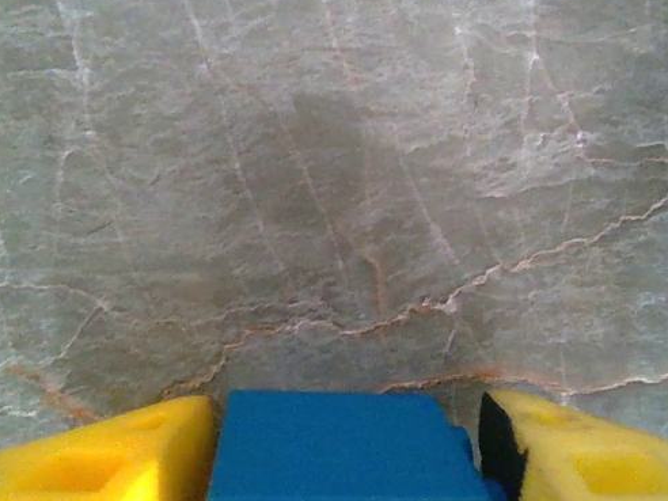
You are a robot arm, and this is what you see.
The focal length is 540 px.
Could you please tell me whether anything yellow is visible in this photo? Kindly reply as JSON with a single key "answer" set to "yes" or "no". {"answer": "yes"}
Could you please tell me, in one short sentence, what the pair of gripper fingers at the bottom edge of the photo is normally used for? They are normally used for grasping and holding objects.
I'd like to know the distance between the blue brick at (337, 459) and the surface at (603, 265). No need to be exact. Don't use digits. six centimetres
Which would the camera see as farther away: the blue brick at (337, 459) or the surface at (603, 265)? the surface at (603, 265)
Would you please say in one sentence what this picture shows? A flat-faced blue object sits between two yellow gripper fingers at the bottom of the view, in front of a grey, stone-like surface crossed by pale and rusty veins.
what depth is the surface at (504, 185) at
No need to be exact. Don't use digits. ten centimetres
